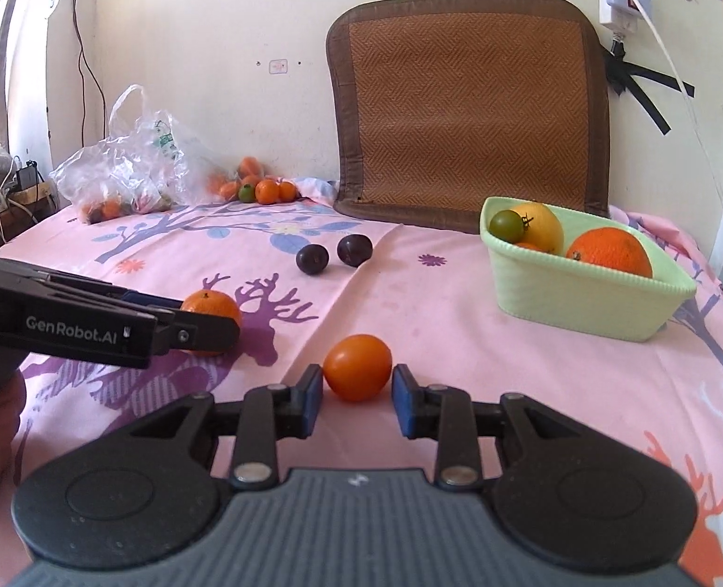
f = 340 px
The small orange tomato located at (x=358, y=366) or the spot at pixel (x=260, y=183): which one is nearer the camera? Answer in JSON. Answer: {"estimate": "small orange tomato located at (x=358, y=366)"}
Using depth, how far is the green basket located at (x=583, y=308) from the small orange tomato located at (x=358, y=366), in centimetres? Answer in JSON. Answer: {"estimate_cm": 15.6}
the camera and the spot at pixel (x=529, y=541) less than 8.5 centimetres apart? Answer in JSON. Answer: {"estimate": true}
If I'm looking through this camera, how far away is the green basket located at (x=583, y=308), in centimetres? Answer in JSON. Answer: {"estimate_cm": 19.2}
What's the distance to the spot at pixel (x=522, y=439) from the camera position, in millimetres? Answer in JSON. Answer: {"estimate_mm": 66}
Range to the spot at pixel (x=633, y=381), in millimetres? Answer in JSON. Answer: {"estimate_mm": 160}
